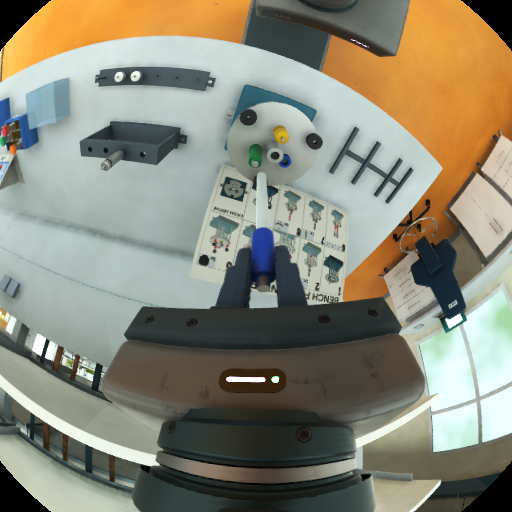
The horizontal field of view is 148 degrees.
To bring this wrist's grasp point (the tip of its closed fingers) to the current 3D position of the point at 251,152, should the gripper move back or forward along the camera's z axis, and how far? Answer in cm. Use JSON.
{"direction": "forward", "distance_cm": 9.7}

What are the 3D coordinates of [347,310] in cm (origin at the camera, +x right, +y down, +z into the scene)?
(3.6, 2.1, 6.9)

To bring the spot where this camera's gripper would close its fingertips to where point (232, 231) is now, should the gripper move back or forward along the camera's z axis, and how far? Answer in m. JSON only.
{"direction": "forward", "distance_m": 0.296}

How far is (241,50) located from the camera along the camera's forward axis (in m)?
0.257

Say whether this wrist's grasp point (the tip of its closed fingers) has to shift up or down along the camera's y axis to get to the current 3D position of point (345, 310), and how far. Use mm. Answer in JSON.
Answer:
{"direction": "down", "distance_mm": 20}

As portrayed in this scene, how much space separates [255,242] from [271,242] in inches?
0.50

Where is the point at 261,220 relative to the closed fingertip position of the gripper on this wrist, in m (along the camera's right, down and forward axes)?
(-0.001, -0.033, 0.011)

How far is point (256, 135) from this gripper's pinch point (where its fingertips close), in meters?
0.219

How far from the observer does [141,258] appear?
68.2 cm

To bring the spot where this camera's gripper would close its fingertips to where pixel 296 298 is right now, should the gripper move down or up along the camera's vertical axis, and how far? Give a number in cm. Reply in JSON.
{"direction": "down", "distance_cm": 2.1}

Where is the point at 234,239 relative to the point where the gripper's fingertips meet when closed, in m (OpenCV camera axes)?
(-0.056, -0.040, 0.294)

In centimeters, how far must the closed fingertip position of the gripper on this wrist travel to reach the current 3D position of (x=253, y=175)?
21.6

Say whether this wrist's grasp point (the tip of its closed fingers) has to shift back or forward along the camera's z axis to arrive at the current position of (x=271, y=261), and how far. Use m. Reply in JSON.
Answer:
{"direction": "back", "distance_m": 0.022}

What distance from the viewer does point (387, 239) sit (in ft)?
6.212

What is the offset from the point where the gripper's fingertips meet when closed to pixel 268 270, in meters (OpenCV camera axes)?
(0.002, 0.009, -0.029)

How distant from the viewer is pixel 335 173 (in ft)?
1.614

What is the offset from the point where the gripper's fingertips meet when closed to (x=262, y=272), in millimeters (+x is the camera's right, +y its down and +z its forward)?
(-2, 10, -28)

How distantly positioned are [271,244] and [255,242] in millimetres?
13

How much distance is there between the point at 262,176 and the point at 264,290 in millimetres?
156

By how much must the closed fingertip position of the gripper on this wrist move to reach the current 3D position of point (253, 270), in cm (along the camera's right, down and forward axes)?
(-0.8, 0.9, -2.6)
